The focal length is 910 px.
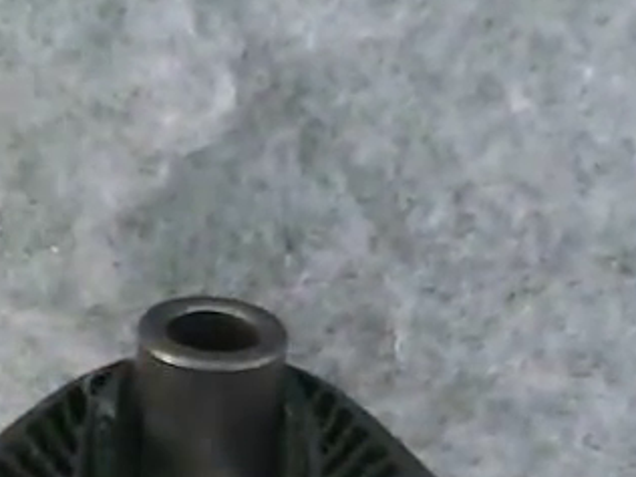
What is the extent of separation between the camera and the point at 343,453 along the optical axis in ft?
0.357

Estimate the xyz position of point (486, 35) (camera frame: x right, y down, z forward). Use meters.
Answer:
(0.022, -0.027, 0.122)

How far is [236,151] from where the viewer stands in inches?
4.79

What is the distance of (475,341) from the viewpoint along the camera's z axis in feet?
0.428

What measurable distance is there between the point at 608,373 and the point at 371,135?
4.8 cm

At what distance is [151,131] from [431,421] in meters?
0.057

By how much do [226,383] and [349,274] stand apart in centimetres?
2.8

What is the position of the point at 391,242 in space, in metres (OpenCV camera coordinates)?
(0.010, 0.001, 0.126)

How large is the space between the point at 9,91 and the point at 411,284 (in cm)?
6.0

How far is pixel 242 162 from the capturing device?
12.2 centimetres

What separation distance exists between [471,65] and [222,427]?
5.7cm

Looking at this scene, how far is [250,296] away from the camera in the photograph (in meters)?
0.126

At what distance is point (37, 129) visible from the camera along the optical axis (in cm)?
11.8

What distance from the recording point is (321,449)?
0.109 meters

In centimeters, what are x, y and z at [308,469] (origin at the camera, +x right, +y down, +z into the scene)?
(-0.1, 2.7, 10.7)

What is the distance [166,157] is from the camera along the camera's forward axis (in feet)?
0.396

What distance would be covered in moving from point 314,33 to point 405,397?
52 millimetres

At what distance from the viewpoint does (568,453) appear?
13.5 centimetres
